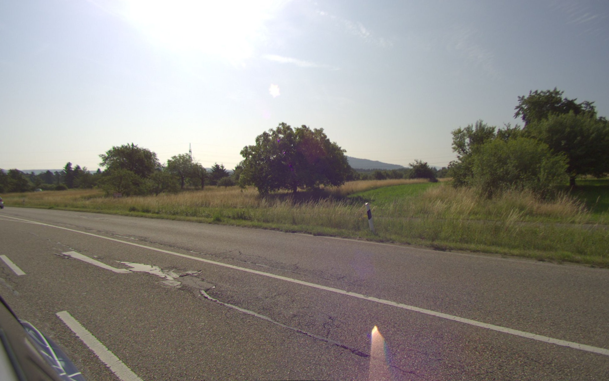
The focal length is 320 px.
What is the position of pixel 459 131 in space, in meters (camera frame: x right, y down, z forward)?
(13.99, -4.90, 27.80)

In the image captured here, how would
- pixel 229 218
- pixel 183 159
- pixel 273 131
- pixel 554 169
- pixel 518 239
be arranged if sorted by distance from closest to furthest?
pixel 518 239, pixel 229 218, pixel 554 169, pixel 273 131, pixel 183 159

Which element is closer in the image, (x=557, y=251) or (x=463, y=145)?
(x=557, y=251)

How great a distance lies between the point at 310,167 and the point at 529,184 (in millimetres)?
17280

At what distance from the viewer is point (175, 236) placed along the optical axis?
10.5 metres

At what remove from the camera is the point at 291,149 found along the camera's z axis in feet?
97.1

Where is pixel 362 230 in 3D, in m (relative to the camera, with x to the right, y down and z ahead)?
(2.17, 1.37, 10.91)

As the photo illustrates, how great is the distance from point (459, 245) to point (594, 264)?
7.52ft

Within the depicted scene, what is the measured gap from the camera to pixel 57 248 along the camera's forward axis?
8.79 metres

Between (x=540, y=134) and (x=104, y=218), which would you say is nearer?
(x=104, y=218)

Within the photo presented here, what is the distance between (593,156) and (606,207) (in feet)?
35.1

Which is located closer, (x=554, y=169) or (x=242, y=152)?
(x=554, y=169)

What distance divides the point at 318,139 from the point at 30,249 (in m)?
28.1

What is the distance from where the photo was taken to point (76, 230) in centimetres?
1303

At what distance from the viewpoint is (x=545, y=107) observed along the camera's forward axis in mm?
34408

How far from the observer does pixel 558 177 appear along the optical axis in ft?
51.0

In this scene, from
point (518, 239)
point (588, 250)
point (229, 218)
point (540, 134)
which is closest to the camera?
point (588, 250)

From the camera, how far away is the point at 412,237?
9.74 m

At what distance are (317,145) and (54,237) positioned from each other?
2132 cm

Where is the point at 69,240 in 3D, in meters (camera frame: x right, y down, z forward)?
(-7.47, 1.62, 10.27)

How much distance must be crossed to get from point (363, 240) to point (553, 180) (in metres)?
12.4

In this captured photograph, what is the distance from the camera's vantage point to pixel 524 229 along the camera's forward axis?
8679 millimetres

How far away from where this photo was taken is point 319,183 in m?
29.6
